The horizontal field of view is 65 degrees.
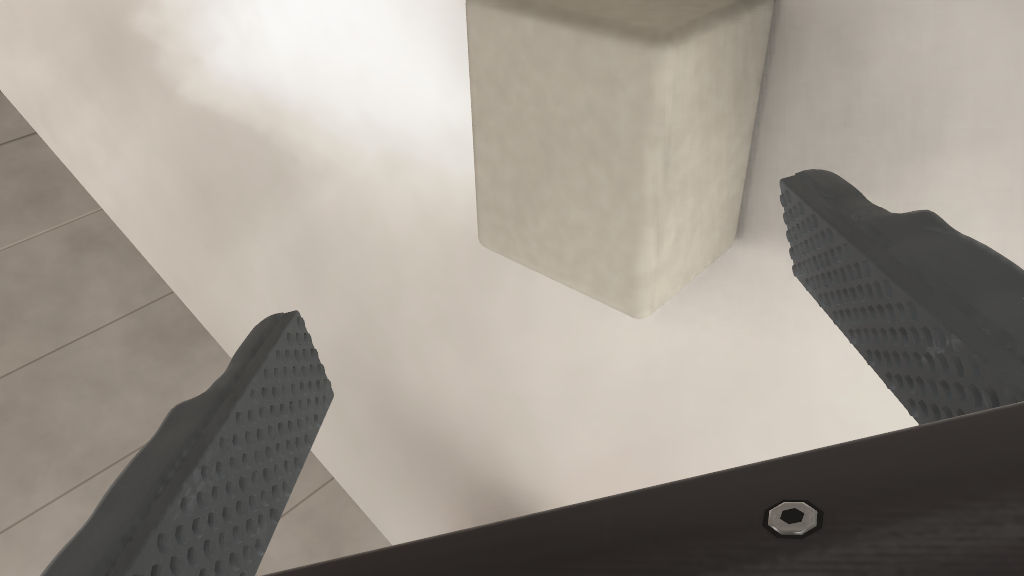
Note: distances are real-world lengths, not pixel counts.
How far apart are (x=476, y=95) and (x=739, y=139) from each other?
0.07m

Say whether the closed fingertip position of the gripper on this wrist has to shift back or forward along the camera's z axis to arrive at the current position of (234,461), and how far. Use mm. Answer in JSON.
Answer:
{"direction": "back", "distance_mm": 45}

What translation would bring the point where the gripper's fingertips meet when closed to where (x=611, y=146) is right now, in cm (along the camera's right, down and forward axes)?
(1.6, -3.4, 0.1)

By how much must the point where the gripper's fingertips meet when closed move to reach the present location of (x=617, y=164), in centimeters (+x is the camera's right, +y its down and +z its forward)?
(1.7, -3.0, 0.2)

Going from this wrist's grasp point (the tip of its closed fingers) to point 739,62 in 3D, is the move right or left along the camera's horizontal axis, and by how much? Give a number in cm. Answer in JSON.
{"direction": "right", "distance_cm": 4.7}

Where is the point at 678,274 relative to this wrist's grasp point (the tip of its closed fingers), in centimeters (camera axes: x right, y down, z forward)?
(3.6, -0.5, 2.6)

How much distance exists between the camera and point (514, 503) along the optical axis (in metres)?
0.40

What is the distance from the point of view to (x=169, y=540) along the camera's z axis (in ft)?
0.39

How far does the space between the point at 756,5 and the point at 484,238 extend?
0.10 meters

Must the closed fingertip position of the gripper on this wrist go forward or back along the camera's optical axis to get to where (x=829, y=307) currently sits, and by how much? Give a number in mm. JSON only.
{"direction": "back", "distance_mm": 26}

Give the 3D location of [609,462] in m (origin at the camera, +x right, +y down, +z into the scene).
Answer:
(0.040, 0.071, 0.329)

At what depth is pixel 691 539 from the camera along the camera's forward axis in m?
0.07

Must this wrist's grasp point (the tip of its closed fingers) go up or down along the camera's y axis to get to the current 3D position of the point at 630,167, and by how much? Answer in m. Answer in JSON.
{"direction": "up", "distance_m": 0.029}

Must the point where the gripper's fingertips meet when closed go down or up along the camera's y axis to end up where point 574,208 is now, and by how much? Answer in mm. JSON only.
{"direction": "up", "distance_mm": 21}

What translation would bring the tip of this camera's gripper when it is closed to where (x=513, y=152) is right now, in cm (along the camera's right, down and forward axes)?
(-0.7, -3.6, 2.4)

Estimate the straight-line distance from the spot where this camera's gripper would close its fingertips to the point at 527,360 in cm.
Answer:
15.2

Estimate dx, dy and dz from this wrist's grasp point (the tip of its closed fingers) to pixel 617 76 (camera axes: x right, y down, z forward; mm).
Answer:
(16, -47, -9)

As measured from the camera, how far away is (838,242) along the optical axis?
14.2cm

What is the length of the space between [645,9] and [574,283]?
2.84 inches

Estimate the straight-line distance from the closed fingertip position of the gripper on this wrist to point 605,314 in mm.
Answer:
108
